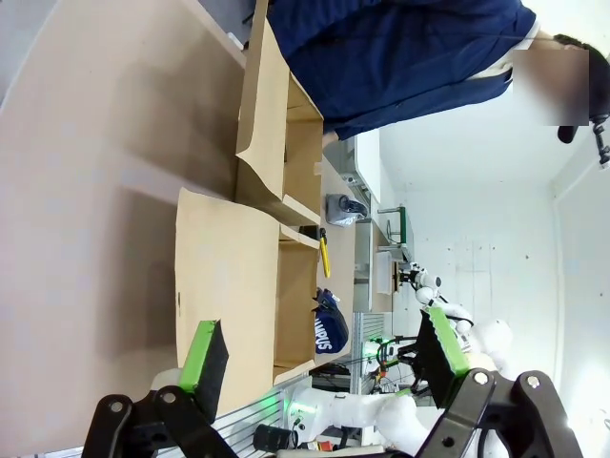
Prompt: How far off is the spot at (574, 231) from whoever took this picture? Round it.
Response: ~291 centimeters

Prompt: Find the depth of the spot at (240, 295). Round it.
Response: ~40 centimeters

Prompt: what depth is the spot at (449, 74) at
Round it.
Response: ~70 centimeters

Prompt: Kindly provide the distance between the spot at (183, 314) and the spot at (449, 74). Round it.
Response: ~74 centimeters

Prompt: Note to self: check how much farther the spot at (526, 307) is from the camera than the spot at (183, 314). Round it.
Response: ~284 centimeters

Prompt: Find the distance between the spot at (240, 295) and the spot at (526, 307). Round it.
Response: ~378 centimeters

